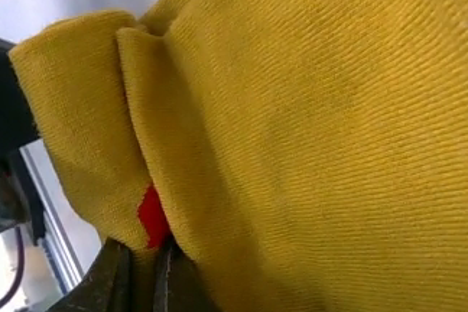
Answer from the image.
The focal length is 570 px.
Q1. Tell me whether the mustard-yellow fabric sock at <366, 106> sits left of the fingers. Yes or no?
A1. no

